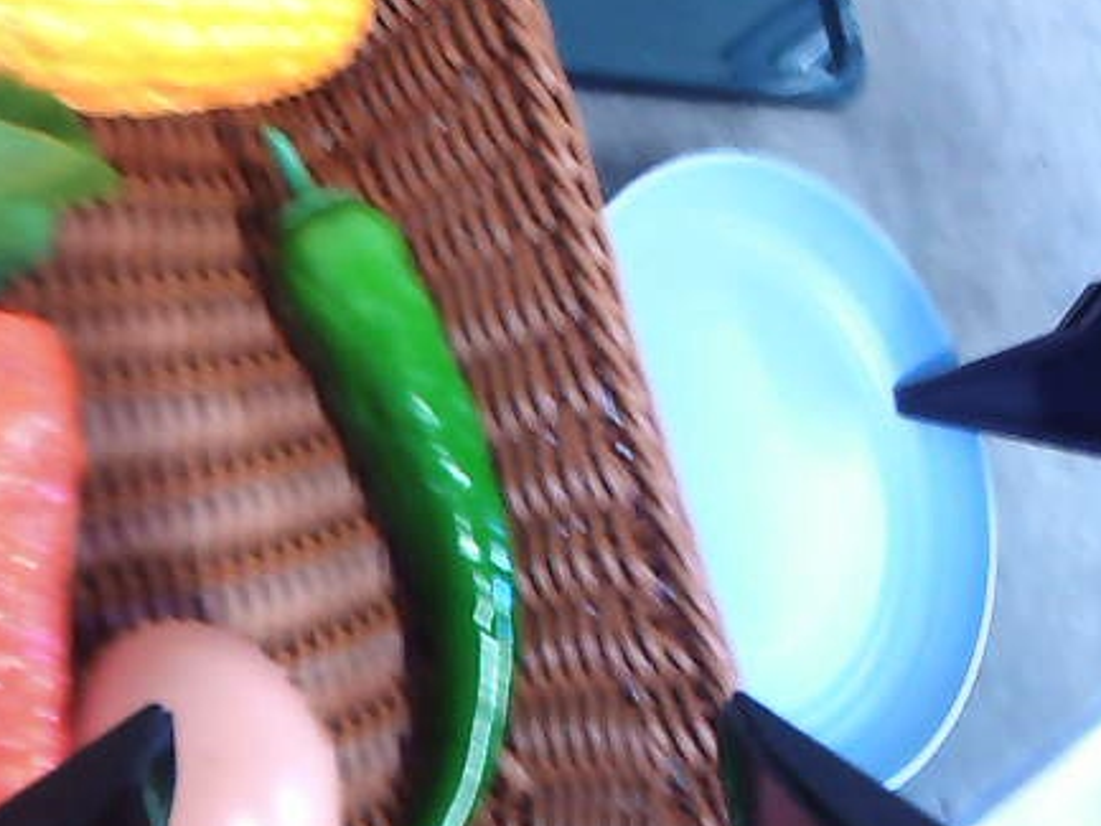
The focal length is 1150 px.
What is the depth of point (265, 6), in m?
0.24
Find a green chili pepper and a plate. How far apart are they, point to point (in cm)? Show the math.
Green chili pepper: pixel (357, 301), depth: about 25.3 cm
Plate: pixel (779, 313), depth: about 40.8 cm
Difference in the image plane: about 13.5 cm
Depth difference = 40.8 - 25.3 = 15.5 cm
Straight-line distance = sqrt(difference in the image plane^2 + depth difference^2) = sqrt(13.5^2 + 15.5^2) = 20.6 cm
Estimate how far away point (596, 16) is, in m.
0.39
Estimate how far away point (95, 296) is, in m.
0.25
